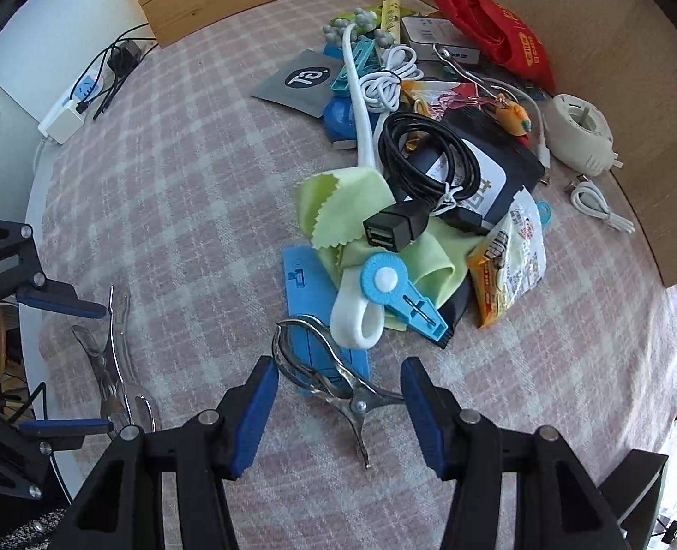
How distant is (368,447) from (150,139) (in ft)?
0.98

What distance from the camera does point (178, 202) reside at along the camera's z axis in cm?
17.6

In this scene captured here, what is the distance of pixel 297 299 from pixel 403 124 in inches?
4.62

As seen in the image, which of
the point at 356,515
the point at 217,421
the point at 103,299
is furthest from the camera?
the point at 103,299

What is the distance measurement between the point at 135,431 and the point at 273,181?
0.16m

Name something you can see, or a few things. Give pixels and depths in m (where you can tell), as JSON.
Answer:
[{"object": "grey pouch", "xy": [301, 82], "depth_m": 0.194}, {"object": "coiled black cable", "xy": [426, 152]}, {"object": "white cable", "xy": [389, 82]}, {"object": "red bag", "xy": [500, 27]}, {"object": "snack packet", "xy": [509, 262], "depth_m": 0.126}, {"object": "green cloth", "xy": [338, 198]}]

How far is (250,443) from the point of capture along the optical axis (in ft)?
0.23

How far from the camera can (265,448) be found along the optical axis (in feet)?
0.43

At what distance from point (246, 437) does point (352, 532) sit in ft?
0.38

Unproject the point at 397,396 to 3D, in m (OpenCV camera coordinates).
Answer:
(0.029, 0.061, 0.131)

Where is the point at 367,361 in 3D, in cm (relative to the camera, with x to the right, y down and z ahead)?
(1.4, 4.2, 13.5)

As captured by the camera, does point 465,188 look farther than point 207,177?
No

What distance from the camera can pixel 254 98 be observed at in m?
0.20

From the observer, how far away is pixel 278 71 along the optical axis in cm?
20.3

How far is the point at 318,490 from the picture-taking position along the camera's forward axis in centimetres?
12.3

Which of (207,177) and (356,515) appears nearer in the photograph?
(356,515)

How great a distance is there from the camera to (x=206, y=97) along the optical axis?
0.20 metres

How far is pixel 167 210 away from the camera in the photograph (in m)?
0.17
